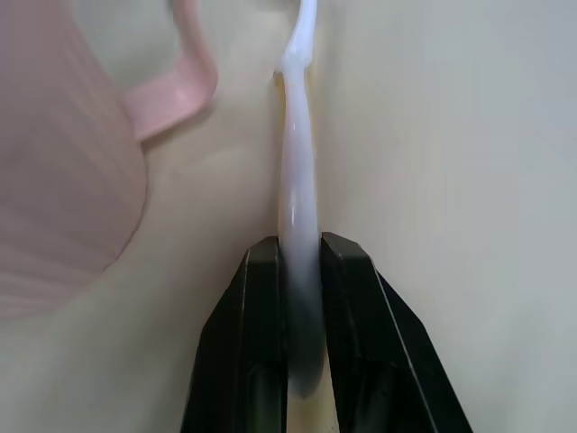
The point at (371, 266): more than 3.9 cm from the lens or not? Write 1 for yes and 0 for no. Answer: 1
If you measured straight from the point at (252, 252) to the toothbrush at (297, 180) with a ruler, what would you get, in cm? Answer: 2.4 cm
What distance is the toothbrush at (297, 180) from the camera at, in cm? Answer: 9.1 cm
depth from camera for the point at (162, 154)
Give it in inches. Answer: 4.7 in
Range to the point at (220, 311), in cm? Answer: 6.5 cm
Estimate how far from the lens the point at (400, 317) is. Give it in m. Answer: 0.064 m
